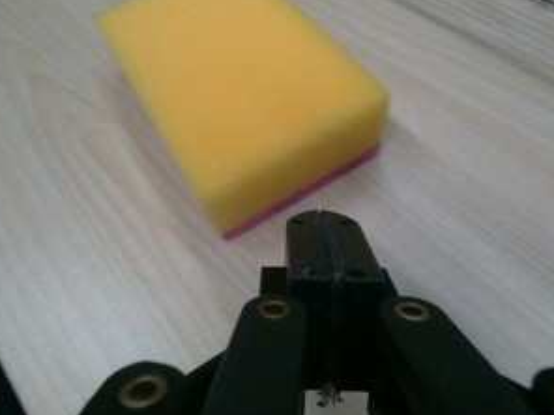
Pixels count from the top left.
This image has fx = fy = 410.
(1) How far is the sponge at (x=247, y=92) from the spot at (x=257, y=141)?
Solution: 2.0 centimeters
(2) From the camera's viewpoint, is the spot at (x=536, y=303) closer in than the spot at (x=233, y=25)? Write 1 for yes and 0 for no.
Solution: 1
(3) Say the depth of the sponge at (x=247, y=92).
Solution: 13.4 centimeters
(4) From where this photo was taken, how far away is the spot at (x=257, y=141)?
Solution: 12.5 centimeters
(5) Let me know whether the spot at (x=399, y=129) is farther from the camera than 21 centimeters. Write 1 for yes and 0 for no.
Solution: 0
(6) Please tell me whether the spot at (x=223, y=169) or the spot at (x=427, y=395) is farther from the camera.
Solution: The spot at (x=223, y=169)
